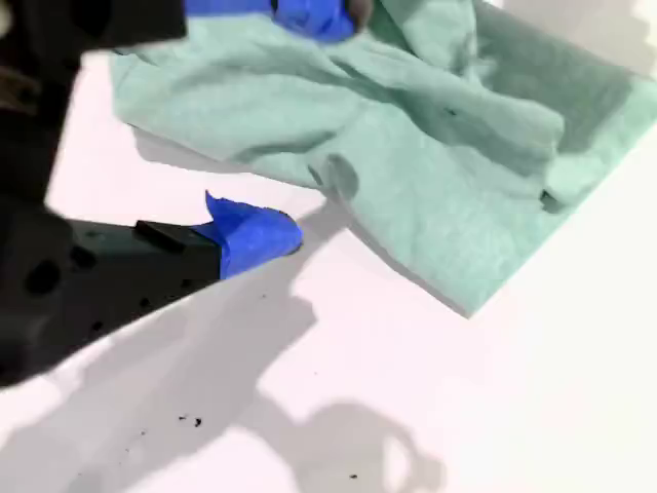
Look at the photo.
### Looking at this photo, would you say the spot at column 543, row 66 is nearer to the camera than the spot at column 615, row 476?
no

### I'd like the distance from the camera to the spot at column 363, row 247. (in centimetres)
~19.5 cm

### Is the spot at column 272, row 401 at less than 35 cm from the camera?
yes

